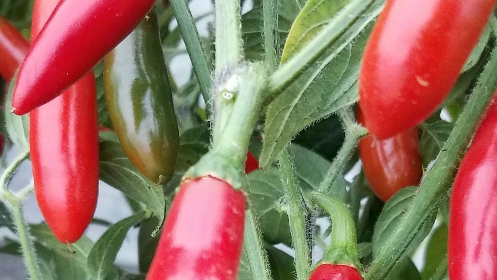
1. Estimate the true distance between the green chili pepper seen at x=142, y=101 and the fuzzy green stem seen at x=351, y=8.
about 9.8 centimetres
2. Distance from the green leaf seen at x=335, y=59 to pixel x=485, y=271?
about 6.8 centimetres
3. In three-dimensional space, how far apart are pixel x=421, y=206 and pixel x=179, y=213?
about 8.7 centimetres
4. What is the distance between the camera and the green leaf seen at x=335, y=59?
about 25.5 centimetres
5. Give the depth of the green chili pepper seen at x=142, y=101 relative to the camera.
about 29.4 centimetres
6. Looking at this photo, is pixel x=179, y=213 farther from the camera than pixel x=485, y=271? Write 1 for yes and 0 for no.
0
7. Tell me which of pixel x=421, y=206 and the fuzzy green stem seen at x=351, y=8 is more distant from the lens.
pixel x=421, y=206
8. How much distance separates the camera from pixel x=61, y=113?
about 27.4 centimetres
